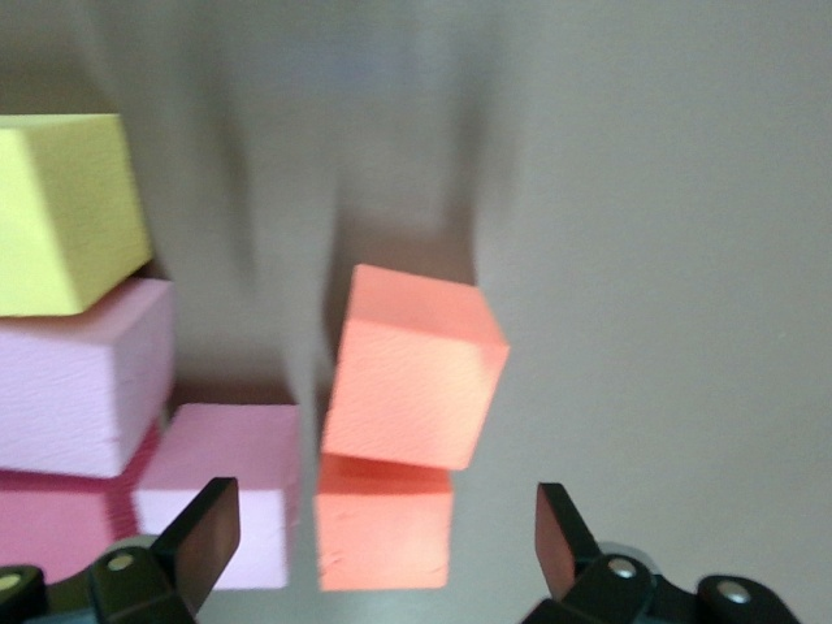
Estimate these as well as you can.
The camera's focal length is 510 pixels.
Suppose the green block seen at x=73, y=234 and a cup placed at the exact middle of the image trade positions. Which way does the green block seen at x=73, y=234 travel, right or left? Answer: Right
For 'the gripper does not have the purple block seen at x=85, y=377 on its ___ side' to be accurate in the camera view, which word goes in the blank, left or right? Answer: Right
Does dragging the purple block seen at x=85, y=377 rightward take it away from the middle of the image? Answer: No
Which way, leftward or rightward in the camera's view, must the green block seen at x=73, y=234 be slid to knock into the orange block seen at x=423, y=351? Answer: Rightward
